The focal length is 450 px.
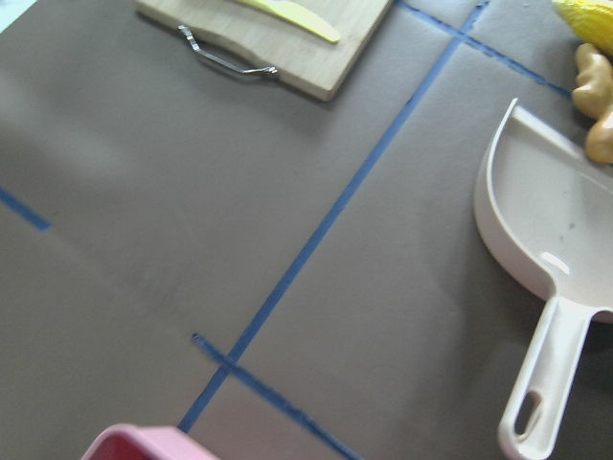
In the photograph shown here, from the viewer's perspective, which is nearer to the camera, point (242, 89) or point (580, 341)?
point (580, 341)

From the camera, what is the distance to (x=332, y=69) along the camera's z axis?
445 millimetres

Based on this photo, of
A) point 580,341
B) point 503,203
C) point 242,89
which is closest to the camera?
point 580,341

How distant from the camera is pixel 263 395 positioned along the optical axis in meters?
0.36

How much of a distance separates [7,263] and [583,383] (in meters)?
0.51

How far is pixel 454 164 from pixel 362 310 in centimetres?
17.0

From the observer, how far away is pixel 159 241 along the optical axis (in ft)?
1.32

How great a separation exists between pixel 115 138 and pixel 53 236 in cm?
10.8

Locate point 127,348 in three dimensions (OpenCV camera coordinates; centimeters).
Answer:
(-14.9, 9.7, 37.2)

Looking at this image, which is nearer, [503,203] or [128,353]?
[128,353]

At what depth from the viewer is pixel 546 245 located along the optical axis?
16.02 inches

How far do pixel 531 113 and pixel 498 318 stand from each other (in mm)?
215

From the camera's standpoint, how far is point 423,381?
0.37m

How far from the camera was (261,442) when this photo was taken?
1.152ft

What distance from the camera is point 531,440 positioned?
0.30 metres

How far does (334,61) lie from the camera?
0.45 metres

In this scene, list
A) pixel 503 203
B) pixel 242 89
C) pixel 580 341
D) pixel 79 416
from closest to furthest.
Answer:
pixel 580 341 → pixel 79 416 → pixel 503 203 → pixel 242 89

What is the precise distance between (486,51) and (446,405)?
362 mm

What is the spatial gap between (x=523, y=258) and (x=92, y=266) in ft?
1.20

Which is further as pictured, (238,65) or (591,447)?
(238,65)

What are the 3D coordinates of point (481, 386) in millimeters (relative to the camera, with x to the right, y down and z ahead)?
(144, 128, 369)

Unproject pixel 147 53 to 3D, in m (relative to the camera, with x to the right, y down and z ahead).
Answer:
(-0.166, -0.187, 0.463)

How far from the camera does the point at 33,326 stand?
37.6 centimetres
